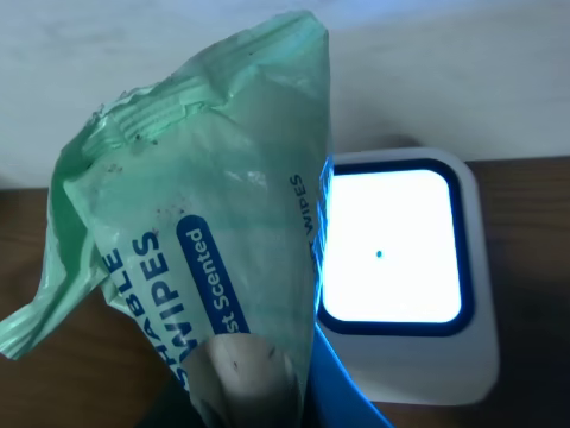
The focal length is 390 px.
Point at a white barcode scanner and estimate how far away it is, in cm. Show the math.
Location: (406, 319)
Edges: (389, 150), (415, 403)
Span in the image = sqrt((415 - 389)^2 + (403 - 150)^2) = 254 px
Actual span: about 12.1 cm
Distance from the camera = focal length * actual span / span in the image = 390 * 12.1 / 254 = 18.6 cm
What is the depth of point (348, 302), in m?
0.183
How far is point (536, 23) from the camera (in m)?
0.175
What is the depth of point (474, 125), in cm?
23.4
